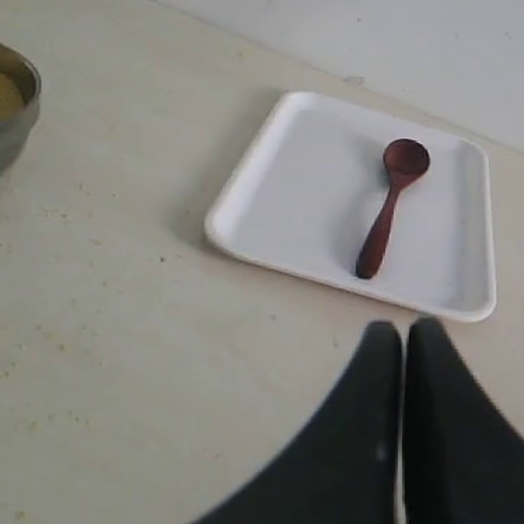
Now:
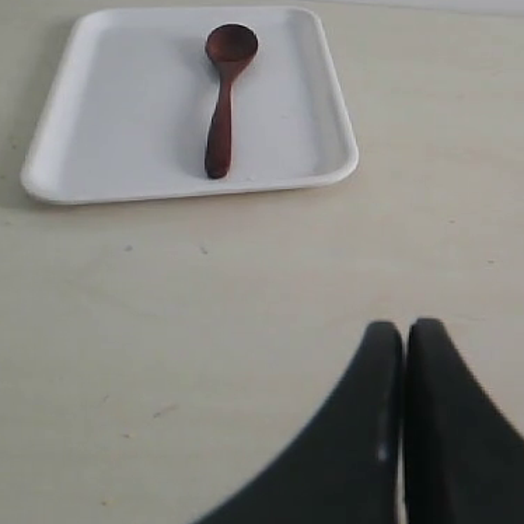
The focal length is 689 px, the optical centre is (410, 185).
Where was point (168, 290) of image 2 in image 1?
[297, 372]
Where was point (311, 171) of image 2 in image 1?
[448, 302]
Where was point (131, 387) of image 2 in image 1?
[242, 455]
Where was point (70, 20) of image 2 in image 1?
[278, 92]
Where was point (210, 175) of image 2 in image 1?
[358, 274]
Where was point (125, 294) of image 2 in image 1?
[259, 361]
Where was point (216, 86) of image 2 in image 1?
[384, 192]
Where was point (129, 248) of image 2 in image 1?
[274, 318]
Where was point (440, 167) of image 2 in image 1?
out of view
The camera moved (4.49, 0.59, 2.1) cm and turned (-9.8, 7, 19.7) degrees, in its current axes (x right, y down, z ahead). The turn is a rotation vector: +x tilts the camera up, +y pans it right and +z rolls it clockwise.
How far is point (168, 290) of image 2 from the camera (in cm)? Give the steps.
Match in image 1: (297, 372)
Lens distortion: small
With the camera's turn undone = (297, 372) rotated by (9.8, -7, -19.7) degrees = (265, 295)
Parallax in x = 265 - 168 = 97 px
Pixels from centre = 265 - 410 = -145 px
Depth = (focal length × move right - pixels from centre × move ahead) / parallax = (689 × 4.49 - (-145) × 2.1) / 97 = (3093.61 - (-304.5)) / 97 = 3398.11 / 97 = 35.0 cm
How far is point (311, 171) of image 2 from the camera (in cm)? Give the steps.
Match in image 1: (448, 302)
Lens distortion: small
With the camera's turn undone = (448, 302) rotated by (9.8, -7, -19.7) degrees = (382, 180)
Parallax in x = 382 - 311 = 71 px
Pixels from centre = 382 - 410 = -28 px
Depth = (focal length × move right - pixels from centre × move ahead) / parallax = (689 × 4.49 - (-28) × 2.1) / 71 = (3093.61 - (-58.8)) / 71 = 3152.41 / 71 = 44.4 cm
